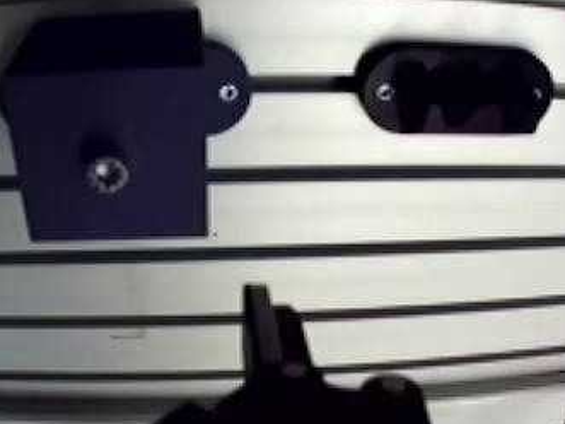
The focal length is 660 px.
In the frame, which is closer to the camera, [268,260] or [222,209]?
[222,209]

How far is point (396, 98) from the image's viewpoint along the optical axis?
0.31m

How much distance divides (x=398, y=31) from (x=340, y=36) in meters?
0.03

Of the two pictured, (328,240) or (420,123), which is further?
(328,240)

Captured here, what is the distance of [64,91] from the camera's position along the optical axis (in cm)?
22.2

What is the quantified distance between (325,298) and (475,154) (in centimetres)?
12.2

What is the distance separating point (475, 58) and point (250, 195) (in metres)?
0.14

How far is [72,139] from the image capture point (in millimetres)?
233

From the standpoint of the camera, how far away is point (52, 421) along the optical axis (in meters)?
0.41

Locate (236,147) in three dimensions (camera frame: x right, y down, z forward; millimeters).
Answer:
(-23, -32, 324)

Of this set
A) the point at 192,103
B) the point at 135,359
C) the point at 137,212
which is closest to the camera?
the point at 192,103

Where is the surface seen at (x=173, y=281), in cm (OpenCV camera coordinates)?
(-6.2, 3.9, 36.7)

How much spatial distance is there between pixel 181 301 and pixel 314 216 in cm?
9.4

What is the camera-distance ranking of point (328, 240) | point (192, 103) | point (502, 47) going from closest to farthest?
point (192, 103) → point (502, 47) → point (328, 240)

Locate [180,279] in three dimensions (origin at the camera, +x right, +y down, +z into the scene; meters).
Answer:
(-0.058, 0.038, 0.367)

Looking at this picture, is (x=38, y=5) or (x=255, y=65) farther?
(x=255, y=65)

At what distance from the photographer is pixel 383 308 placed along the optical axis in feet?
1.33

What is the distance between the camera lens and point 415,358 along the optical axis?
427 millimetres

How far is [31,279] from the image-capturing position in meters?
0.35

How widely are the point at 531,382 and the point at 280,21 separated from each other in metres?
0.33

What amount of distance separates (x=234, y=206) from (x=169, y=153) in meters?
0.10

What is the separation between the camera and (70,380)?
40.7 cm

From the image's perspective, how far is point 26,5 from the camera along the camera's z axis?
0.27 metres
